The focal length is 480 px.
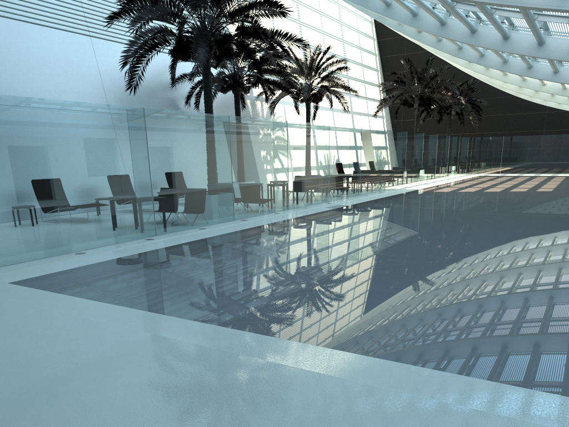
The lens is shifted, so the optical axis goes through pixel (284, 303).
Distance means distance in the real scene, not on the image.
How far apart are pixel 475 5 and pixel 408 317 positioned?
10.2 metres

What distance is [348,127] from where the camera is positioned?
18.1 meters

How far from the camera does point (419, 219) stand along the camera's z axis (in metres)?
12.9

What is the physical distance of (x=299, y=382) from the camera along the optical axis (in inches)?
144

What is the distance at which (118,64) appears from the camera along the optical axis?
1744cm

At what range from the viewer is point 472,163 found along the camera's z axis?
36.7 m

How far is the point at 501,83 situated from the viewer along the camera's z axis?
97.9 feet

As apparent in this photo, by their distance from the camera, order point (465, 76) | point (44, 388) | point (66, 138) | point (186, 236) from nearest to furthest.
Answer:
point (44, 388)
point (66, 138)
point (186, 236)
point (465, 76)

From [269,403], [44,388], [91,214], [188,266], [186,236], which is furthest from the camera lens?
[186,236]

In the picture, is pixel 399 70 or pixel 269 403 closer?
pixel 269 403

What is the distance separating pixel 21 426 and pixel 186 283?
3845 millimetres

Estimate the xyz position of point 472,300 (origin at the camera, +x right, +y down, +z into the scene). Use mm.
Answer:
(2229, -38, 5742)

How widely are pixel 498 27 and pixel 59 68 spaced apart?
13080mm

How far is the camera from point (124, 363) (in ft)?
13.4

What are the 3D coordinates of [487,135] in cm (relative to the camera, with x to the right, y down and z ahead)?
(1546, -1281, 3689)

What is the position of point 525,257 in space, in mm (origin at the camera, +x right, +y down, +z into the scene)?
(3972, -757, 7971)

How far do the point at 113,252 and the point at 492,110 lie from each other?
1407 inches

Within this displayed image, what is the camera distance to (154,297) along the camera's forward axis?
6.14m

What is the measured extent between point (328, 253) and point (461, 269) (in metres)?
2.38

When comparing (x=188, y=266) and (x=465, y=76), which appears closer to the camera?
(x=188, y=266)

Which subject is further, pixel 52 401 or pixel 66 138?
pixel 66 138

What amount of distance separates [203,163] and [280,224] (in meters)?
2.40

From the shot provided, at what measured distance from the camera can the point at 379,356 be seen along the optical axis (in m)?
4.21
